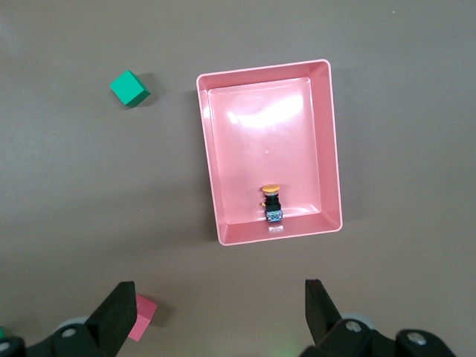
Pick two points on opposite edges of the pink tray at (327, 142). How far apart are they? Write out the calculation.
Actual size ≈ 33.7 cm
Opposite edges: (262, 67), (283, 238)
Size in the image = √((283 - 262)² + (238 - 67)²) = 172 px
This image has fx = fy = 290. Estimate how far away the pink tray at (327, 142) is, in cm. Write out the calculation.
Distance = focal length · actual size / size in the image = 290 · 33.7 / 172 = 56.8 cm
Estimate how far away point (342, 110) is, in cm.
61.7
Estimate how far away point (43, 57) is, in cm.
59.2
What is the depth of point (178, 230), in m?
0.663
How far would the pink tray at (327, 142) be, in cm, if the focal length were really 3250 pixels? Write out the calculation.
Distance = focal length · actual size / size in the image = 3250 · 33.7 / 172 = 636.8 cm
